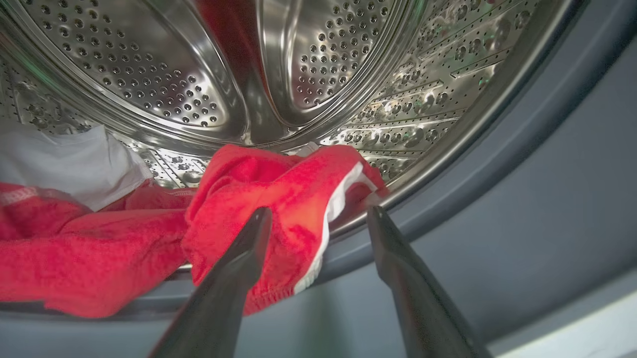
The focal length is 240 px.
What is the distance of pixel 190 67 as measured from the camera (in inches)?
12.68

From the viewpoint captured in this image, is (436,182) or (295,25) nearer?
(436,182)

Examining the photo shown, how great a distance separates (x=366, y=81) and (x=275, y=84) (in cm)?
13.2

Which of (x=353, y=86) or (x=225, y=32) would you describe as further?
(x=353, y=86)

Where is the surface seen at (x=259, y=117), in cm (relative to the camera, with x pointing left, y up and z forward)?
(9.5, 11.9, 38.2)

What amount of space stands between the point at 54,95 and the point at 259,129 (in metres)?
0.27

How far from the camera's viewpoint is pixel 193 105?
0.36 m

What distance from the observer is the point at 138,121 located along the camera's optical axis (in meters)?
0.35

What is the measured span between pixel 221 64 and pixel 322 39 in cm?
14.2

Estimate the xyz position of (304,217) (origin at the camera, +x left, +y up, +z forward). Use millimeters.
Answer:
(6, -11, 106)

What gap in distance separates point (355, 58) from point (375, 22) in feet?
0.17

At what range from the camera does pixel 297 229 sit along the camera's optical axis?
0.11m

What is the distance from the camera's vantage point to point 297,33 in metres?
0.32

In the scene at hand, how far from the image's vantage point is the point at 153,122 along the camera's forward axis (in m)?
0.36

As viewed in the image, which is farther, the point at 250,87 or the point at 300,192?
the point at 250,87

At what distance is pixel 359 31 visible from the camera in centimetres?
32.4

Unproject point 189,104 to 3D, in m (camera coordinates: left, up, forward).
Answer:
(0.194, 0.132, 0.355)

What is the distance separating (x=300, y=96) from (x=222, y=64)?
11.8 centimetres

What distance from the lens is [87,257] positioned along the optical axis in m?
0.11

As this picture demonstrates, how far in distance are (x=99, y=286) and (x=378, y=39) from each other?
37.8 centimetres

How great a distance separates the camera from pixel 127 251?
11.3 cm
